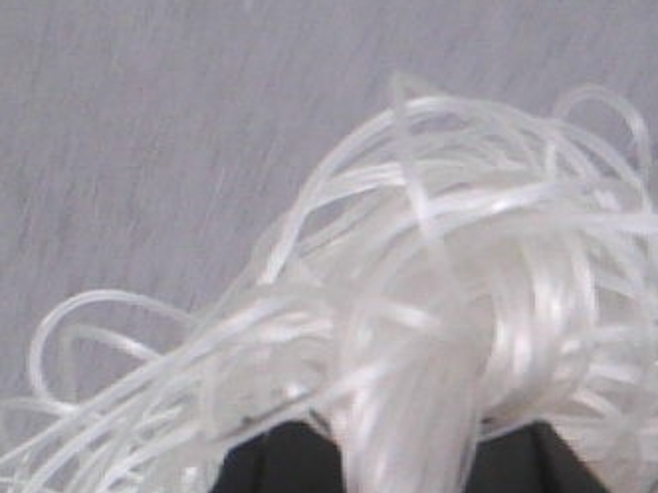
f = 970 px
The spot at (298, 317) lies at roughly 0.128 m from the camera.
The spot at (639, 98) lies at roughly 0.433 m from the camera.
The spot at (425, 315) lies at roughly 0.110 m from the camera.
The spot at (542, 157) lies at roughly 0.174 m from the camera.
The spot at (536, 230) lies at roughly 0.122 m from the camera.
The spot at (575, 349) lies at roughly 0.119 m from the camera.
